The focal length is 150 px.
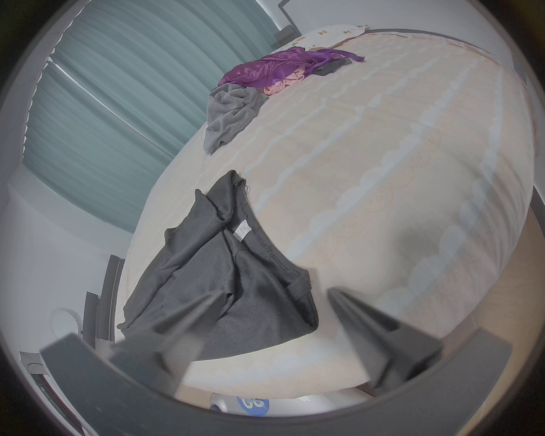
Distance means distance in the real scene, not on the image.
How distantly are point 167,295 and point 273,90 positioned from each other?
1.865ft

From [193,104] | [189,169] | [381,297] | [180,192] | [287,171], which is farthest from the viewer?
[193,104]

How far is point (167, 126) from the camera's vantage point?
1.142 m

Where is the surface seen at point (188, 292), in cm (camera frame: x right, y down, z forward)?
(-11.6, 10.2, 17.2)

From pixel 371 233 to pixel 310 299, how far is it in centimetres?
6.4

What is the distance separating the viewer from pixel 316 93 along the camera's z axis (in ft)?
0.744

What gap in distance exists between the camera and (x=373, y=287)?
7.7cm

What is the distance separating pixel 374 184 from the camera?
104 mm

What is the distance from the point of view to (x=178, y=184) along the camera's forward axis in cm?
45.7

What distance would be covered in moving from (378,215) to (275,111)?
0.309 meters

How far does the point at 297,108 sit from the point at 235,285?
0.304 metres

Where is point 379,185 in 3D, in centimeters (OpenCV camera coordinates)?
(8.6, -2.6, 10.1)

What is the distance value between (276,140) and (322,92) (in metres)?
0.148

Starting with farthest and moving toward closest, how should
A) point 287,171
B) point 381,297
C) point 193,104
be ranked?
1. point 193,104
2. point 287,171
3. point 381,297

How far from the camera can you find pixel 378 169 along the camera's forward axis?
10.6 cm

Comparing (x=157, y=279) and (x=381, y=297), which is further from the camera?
(x=157, y=279)

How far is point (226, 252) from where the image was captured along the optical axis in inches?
5.99

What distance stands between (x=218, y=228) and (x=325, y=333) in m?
0.153

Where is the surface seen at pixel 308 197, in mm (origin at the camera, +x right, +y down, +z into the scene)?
(35, -20, 137)

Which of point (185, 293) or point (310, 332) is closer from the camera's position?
point (310, 332)

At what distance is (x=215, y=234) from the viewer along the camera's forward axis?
0.581 feet

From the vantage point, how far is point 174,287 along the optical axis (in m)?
0.193

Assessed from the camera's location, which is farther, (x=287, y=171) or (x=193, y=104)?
(x=193, y=104)
